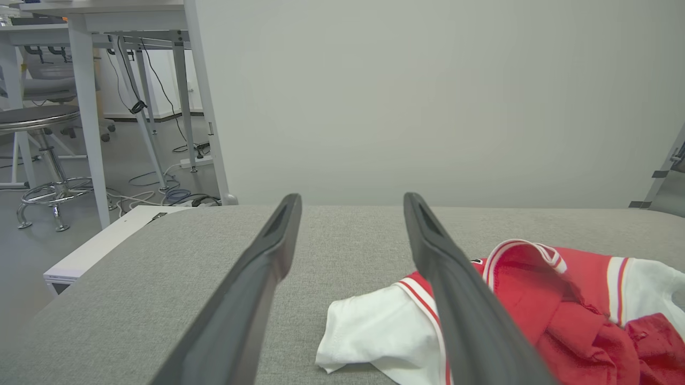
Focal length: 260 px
<question>What's the length of the vector from the stool seen at column 47, row 160 to the spot at column 98, row 280? Roughly is fine.</question>
<answer>46 in</answer>
<question>Tell me the distance from the viewpoint to the stool seen at column 47, row 160. Roughly is fine.</question>
<answer>40 in</answer>
<question>Of the two, the spot at column 230, row 83 and the spot at column 98, row 280, which is closest to the camera?</question>
<answer>the spot at column 98, row 280</answer>
<question>Depth estimate for the spot at column 381, row 28, please. Roughly is fine.</question>
<answer>22 in</answer>
<question>how far away is the spot at column 294, row 186 from the camera in this shot
Roughly is fine.</question>
<answer>29 in</answer>
<question>Could you tell me how far apart the spot at column 294, row 186 and the spot at column 381, row 28 really are? Roughly is fine.</question>
<answer>18 in</answer>
